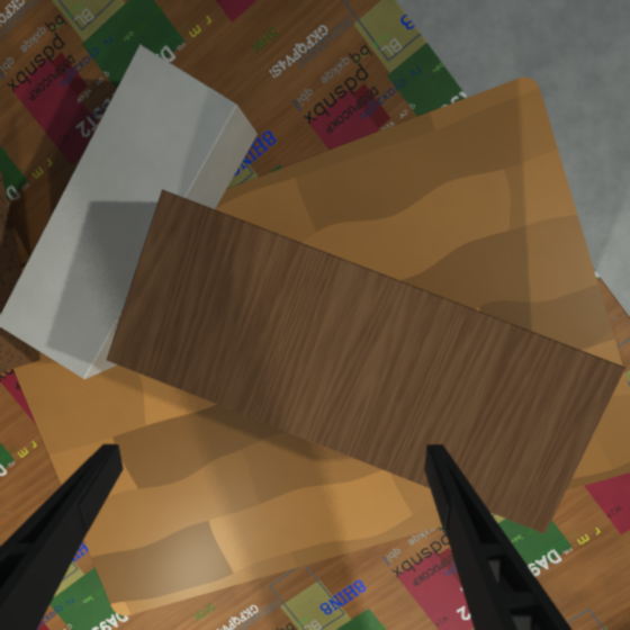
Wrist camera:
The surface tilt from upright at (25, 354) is 0 degrees.
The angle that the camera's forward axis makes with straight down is 7 degrees.
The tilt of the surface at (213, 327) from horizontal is 0 degrees.
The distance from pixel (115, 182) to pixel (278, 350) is 16.1 cm.
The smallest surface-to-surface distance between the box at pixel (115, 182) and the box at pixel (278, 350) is 0.8 cm.
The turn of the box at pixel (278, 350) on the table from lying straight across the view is 21 degrees.
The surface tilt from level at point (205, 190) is 90 degrees.
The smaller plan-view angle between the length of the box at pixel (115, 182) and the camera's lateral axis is 58 degrees.
